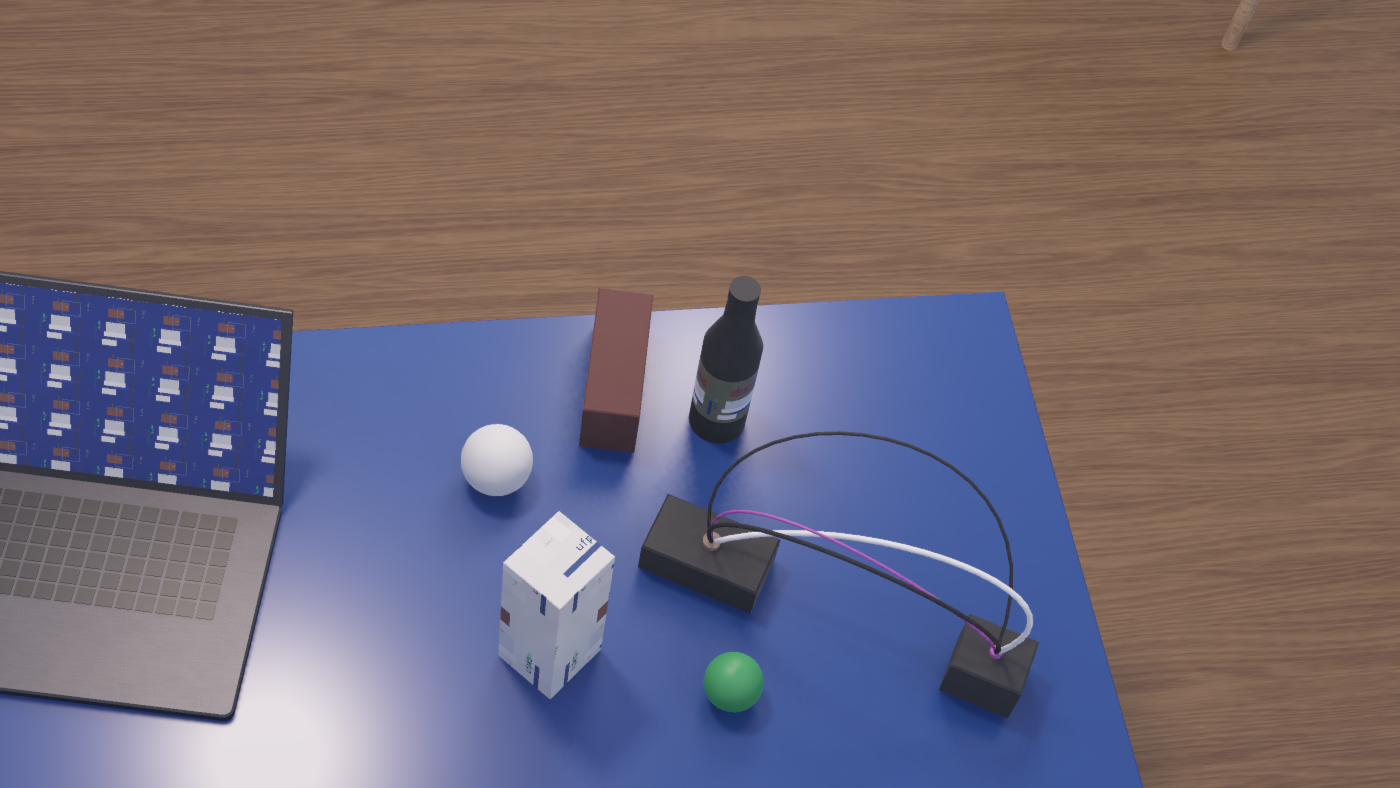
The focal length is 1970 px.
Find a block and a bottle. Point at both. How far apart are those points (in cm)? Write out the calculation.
Block: at (616, 370), depth ≈ 199.3 cm
Bottle: at (728, 367), depth ≈ 192.6 cm
Offset in the image plane ≈ 11.3 cm
Depth offset = 199.3 - 192.6 = 6.7 cm
Straight-line distance = sqrt(offset in the image plane^2 + depth offset^2) = sqrt(11.3^2 + 6.7^2) = 13.1 cm
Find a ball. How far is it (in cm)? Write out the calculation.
Location: (496, 460)
Edge pixels: (461, 460), (532, 460)
Apparent size = 532 - 461 = 71 px
True size ≈ 6.9 cm
Distance = focal length * true size / apparent size = 1970 * 6.9 / 71 = 191.5 cm
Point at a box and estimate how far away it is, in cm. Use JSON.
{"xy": [554, 604], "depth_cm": 171.1}
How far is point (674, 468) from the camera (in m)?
2.020
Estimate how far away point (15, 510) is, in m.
1.897
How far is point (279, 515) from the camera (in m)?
1.928
